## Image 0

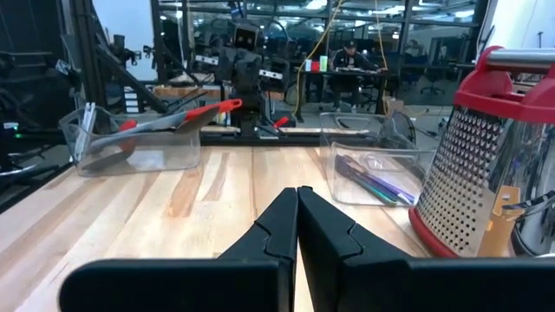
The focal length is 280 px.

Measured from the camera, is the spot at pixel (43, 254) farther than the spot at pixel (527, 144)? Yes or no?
yes
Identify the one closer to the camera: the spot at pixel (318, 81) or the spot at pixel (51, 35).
the spot at pixel (51, 35)
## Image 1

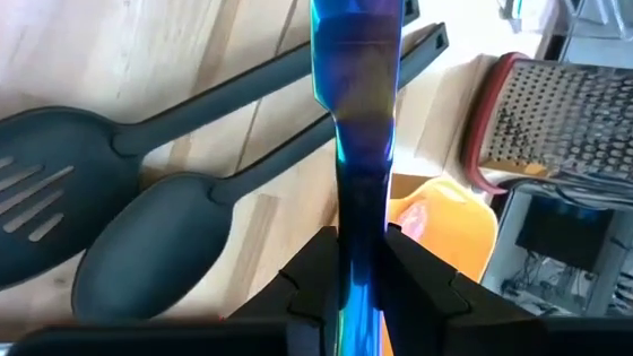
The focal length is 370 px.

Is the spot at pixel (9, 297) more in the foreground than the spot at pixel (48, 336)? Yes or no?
no
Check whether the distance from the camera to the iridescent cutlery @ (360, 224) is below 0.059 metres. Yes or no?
no
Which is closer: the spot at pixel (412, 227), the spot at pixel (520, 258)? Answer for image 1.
the spot at pixel (412, 227)
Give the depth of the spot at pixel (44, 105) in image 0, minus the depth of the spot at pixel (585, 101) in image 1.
2.40 metres
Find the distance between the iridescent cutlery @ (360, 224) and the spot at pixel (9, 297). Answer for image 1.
0.21 metres
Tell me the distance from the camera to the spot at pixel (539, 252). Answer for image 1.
2.73 metres
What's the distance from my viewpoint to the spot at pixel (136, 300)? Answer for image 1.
0.21 metres
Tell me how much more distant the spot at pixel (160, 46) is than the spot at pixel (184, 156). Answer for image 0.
1.37 metres
